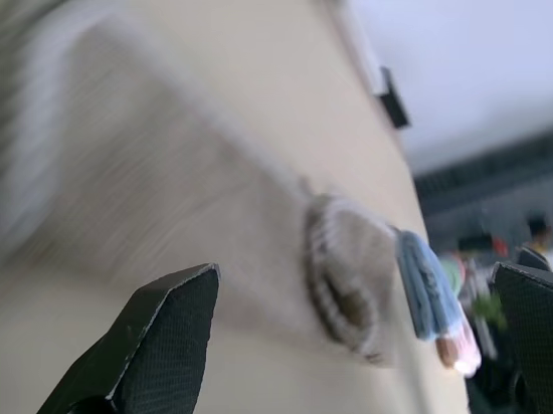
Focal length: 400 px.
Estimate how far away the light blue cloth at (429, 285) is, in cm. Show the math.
Real size ≈ 15.0 cm
Edges: (417, 235), (442, 336)
Apparent size = √((442 − 417)² + (336 − 235)²) = 104 px
Depth = focal length × real size / apparent size = 400 × 15.0 / 104 = 57.7 cm
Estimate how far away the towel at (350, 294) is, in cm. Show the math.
Real size ≈ 11.6 cm
Edges: (350, 201), (350, 349)
Apparent size = 349 − 201 = 148 px
Depth = focal length × real size / apparent size = 400 × 11.6 / 148 = 31.4 cm
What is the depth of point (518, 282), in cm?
9.0
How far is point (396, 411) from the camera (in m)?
0.373
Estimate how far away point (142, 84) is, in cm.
14.9
